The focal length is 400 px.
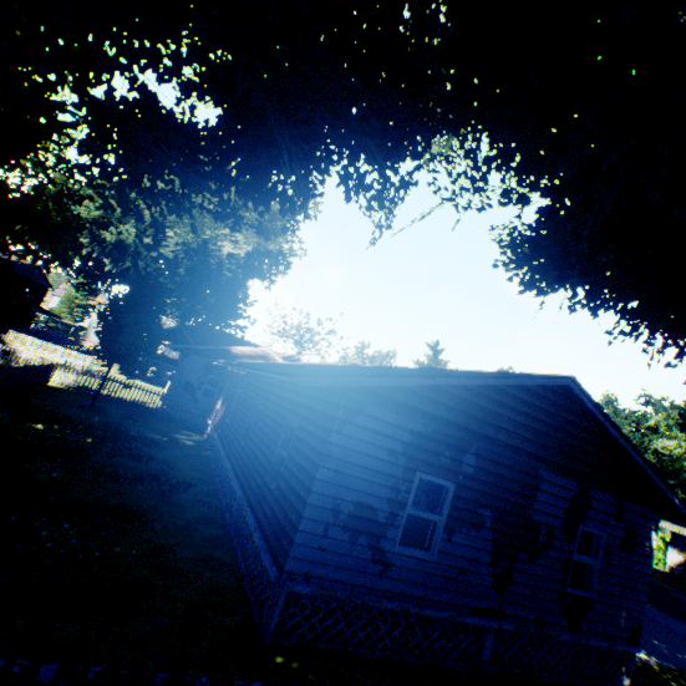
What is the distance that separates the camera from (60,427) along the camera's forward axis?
1571cm

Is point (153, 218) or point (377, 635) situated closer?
point (153, 218)

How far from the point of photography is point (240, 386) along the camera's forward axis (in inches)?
768

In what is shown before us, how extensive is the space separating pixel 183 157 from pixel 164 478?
36.1 feet

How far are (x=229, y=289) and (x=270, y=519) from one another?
35565 mm

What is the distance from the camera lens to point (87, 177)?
37.6 metres

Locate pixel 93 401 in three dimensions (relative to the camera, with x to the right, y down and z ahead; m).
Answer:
(-12.81, 2.97, 20.86)

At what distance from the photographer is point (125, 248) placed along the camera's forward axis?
38294 mm

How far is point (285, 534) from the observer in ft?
25.8

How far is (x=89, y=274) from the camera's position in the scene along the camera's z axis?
146ft

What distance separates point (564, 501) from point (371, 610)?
5.41 m

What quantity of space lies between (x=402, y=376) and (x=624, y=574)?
8761mm

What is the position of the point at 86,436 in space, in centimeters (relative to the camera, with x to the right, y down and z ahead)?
(-999, 361, 1586)

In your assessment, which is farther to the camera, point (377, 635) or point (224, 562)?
point (224, 562)

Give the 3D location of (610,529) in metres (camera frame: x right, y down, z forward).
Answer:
(6.96, 4.83, 10.51)

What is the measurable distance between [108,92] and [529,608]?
12321 millimetres

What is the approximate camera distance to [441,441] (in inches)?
341

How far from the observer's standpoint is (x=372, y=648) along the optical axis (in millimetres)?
8348

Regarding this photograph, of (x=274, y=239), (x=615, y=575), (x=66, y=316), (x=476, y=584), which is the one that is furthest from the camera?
(x=66, y=316)

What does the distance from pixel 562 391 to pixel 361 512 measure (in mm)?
5952

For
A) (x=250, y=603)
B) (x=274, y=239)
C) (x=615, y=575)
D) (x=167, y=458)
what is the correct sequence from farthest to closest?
(x=274, y=239), (x=167, y=458), (x=615, y=575), (x=250, y=603)

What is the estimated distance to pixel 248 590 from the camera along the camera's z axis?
28.5ft
